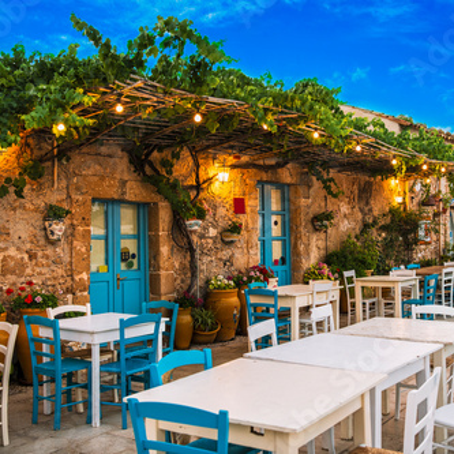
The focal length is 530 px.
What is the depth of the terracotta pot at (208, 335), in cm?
681.1
